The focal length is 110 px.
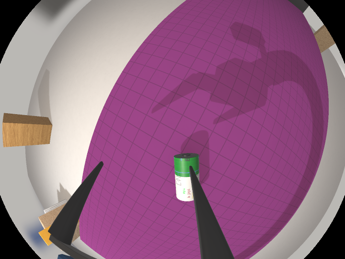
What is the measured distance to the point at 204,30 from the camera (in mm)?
161

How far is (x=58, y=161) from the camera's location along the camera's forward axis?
103.1 cm

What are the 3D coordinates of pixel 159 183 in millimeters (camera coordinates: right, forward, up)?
(-21, 168, -86)

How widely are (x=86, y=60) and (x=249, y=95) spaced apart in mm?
1681

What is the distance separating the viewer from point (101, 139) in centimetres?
18.4

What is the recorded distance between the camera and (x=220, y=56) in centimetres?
15.8

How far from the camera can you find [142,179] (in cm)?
17.2

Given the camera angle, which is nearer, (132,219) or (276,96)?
(276,96)

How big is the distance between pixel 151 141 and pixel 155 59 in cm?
14.0

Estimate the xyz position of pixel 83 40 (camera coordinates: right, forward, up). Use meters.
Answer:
(-1.421, 1.025, 1.414)

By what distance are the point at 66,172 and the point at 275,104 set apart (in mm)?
1926

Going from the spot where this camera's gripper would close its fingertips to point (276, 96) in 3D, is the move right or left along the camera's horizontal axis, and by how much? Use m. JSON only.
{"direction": "right", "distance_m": 0.220}

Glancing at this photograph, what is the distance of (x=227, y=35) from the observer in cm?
15.5

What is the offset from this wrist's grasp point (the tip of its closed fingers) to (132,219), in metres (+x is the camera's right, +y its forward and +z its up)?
(-0.050, 0.062, -0.147)

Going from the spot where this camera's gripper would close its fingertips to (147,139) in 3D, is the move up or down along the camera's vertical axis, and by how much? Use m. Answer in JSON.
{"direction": "up", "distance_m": 0.023}

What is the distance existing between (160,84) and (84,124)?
116.8 cm

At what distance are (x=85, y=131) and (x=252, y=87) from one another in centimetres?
128.4

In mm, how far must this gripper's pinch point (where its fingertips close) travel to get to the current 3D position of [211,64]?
180

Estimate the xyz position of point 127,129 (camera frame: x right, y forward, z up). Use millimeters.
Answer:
(-73, 177, 0)

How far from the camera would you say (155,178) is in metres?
0.169

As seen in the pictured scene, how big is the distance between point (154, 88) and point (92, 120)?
1.050 metres

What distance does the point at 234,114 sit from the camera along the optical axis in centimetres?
15.5

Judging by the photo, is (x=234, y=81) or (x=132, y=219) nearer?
(x=234, y=81)

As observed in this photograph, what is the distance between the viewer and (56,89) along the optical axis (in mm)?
1072
